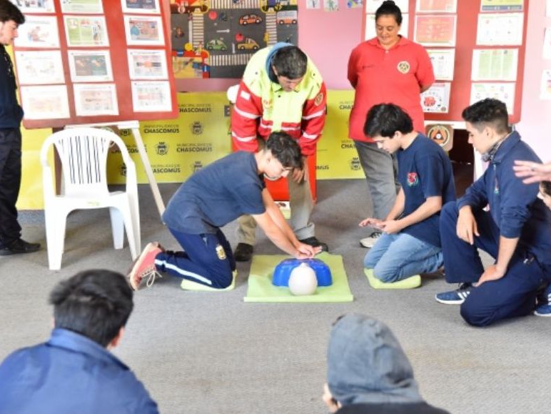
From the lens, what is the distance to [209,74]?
5.71 m

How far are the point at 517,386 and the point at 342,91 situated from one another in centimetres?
355

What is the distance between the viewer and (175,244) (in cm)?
413

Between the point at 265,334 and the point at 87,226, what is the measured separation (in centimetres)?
204

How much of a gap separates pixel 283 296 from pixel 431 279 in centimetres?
85

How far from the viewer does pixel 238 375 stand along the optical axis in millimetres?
2544

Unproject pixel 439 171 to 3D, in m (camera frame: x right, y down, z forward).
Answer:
(0.81, -0.18, 3.29)

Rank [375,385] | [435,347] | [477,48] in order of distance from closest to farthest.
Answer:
[375,385]
[435,347]
[477,48]

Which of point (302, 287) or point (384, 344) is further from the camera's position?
point (302, 287)

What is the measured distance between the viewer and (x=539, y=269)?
291 centimetres

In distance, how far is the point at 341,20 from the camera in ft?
18.7

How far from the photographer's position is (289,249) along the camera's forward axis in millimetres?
3218

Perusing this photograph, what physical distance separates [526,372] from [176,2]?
13.9 feet

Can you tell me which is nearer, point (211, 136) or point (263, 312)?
point (263, 312)

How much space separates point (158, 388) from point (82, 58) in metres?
2.47

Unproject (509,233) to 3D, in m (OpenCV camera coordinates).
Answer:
(0.98, 0.11, 2.78)

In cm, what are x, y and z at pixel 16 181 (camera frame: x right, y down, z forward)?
(-151, -15, 387)

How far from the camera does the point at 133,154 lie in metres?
5.55

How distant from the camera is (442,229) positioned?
3219 mm

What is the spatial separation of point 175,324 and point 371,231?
1.78 m

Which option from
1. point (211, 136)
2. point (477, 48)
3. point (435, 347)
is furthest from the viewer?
point (211, 136)

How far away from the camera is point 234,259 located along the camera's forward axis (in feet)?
12.3
